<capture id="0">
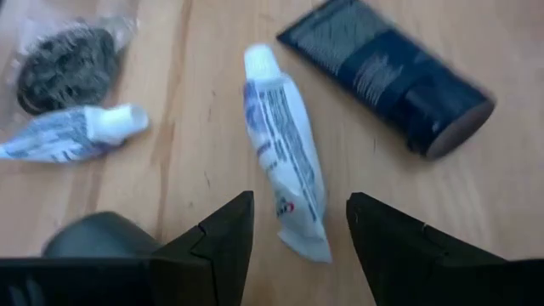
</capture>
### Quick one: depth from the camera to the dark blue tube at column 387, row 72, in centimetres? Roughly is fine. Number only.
10

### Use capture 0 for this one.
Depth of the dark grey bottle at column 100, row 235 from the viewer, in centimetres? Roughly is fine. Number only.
11

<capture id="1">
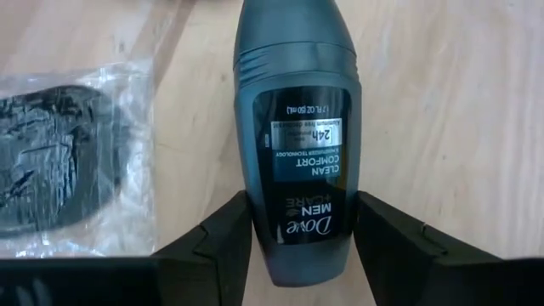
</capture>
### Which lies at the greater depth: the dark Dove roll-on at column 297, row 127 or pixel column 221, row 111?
pixel column 221, row 111

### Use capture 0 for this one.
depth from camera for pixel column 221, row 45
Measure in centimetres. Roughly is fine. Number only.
16

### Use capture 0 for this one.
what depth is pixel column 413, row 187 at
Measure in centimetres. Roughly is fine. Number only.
11

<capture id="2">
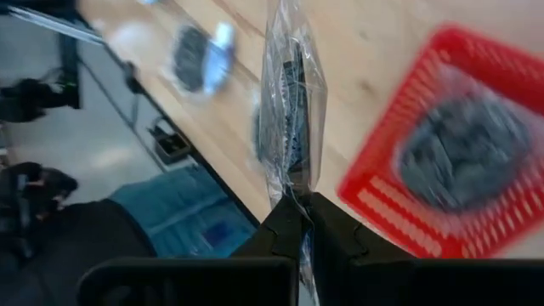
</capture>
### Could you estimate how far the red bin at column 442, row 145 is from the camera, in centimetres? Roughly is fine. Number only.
21

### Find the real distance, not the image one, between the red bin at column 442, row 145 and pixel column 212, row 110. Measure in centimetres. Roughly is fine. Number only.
30

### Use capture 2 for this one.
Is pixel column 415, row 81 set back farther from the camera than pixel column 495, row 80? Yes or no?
yes

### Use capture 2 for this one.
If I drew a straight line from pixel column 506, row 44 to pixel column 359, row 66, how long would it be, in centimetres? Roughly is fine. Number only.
10

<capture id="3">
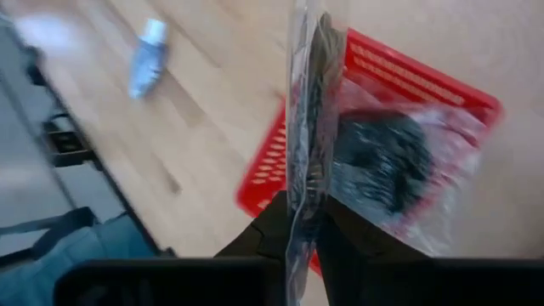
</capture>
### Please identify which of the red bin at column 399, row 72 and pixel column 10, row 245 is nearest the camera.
red bin at column 399, row 72

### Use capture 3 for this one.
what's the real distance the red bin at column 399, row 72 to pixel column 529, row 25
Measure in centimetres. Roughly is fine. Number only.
9

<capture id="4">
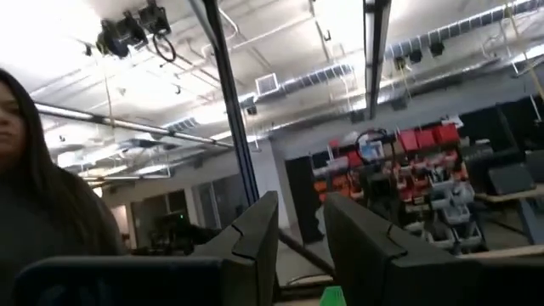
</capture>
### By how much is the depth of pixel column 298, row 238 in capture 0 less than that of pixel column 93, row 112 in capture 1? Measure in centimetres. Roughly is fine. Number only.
4

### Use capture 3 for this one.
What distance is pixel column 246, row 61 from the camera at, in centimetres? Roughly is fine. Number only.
27

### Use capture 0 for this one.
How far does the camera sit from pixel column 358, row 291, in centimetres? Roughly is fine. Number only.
10

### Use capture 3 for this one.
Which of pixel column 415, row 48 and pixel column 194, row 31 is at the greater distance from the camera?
pixel column 194, row 31

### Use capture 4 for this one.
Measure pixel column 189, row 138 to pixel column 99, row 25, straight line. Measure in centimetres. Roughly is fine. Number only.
232

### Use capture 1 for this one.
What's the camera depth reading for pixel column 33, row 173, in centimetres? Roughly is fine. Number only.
13

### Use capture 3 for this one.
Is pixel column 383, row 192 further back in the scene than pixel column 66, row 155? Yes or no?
no

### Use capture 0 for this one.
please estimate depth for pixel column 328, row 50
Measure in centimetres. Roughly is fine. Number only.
12

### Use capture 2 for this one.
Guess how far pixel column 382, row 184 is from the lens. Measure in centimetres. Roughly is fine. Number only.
25

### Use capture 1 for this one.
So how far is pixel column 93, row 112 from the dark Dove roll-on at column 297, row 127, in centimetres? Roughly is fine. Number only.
12

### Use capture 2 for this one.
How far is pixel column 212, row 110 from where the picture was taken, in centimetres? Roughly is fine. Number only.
41

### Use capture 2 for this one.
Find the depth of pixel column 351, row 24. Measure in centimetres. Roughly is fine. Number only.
24

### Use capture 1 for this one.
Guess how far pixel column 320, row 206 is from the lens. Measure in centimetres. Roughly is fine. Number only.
9

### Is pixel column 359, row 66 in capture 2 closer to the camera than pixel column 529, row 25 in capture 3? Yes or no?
no

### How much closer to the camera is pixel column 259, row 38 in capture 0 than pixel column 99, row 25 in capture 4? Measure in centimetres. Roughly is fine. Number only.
248

